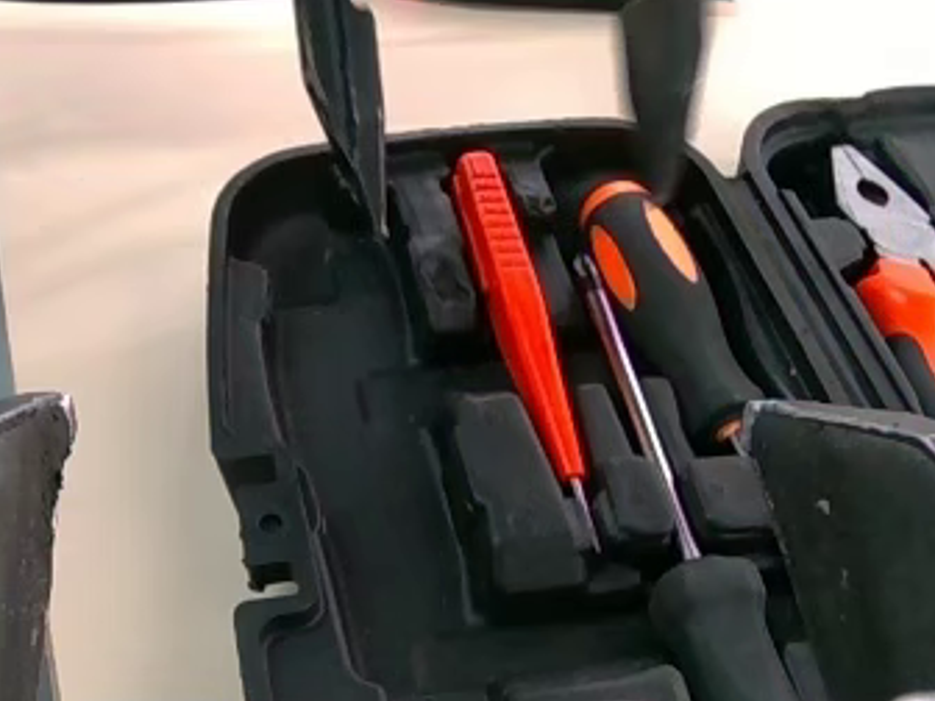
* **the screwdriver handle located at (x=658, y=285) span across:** 2.3cm
